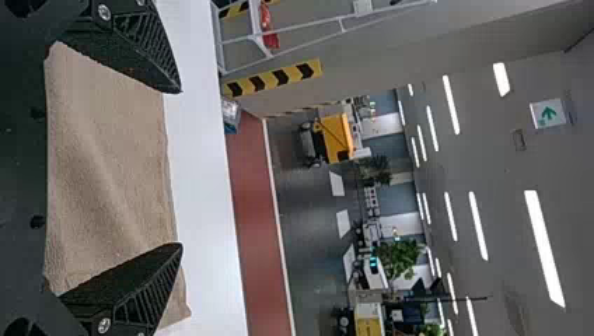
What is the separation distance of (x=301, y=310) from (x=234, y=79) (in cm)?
264.4

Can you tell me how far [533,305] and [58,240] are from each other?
17.033ft

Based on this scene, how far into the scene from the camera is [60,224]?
0.798ft

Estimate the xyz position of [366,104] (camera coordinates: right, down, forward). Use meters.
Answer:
(2.284, -2.204, 10.731)

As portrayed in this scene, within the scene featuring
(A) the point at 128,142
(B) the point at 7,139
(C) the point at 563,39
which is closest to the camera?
(B) the point at 7,139

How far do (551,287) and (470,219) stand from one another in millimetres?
3064

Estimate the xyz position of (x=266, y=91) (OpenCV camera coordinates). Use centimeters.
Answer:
(-27.6, -59.7, 241.9)

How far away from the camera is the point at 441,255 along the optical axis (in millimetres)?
9255

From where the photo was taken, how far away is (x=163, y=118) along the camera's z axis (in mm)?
388

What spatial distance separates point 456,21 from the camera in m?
1.928

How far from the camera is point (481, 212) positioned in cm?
545.4

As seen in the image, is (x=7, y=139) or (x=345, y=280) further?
(x=345, y=280)

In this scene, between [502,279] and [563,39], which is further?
[502,279]

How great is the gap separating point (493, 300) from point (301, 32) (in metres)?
5.921

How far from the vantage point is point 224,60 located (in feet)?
7.700

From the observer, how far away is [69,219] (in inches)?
9.85

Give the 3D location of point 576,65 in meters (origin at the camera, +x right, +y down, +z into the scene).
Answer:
(2.152, -0.797, 2.365)

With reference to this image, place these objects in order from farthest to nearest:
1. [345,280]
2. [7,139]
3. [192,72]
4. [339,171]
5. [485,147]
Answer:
[339,171] → [345,280] → [485,147] → [192,72] → [7,139]

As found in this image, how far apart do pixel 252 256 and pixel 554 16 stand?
271.3 centimetres

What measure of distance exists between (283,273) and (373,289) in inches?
157.11

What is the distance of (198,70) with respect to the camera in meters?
0.517

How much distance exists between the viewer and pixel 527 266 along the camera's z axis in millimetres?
3904

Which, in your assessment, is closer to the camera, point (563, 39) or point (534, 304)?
point (563, 39)
